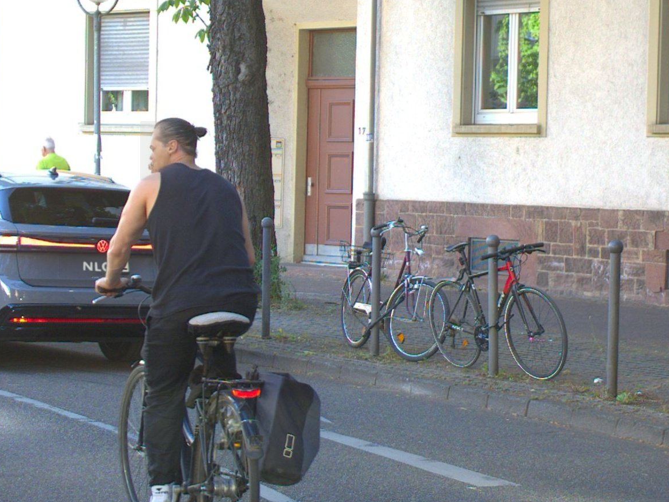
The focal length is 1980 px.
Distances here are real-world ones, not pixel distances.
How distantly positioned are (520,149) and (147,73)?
6.89 meters

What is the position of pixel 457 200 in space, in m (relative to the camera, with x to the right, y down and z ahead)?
(1.42, -0.58, 22.83)

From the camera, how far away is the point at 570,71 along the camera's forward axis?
21391mm

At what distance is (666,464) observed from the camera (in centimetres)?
1086

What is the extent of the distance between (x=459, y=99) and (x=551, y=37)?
12.7 ft

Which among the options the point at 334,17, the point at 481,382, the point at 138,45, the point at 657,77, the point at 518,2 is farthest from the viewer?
the point at 138,45

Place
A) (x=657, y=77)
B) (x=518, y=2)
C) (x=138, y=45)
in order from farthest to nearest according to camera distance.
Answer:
1. (x=138, y=45)
2. (x=518, y=2)
3. (x=657, y=77)

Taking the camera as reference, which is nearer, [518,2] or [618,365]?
[618,365]

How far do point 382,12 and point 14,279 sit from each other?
10.1 m

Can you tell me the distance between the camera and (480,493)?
9.69 metres

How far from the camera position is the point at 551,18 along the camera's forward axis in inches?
1032

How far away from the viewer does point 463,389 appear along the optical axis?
14.0 meters

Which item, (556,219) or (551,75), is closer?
(556,219)

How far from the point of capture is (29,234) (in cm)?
1458

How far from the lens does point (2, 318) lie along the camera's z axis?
14641 mm

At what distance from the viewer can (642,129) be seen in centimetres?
2060

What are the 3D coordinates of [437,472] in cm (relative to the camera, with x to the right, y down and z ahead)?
(53, 114, 1030)

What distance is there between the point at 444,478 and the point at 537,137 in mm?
12166

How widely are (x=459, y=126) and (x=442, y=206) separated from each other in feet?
3.15

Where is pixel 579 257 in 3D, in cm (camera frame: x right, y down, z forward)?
(264, 7, 2129)

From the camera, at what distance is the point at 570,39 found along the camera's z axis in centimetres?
2139

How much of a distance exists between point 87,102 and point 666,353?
13.4 meters

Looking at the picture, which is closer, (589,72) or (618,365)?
(618,365)
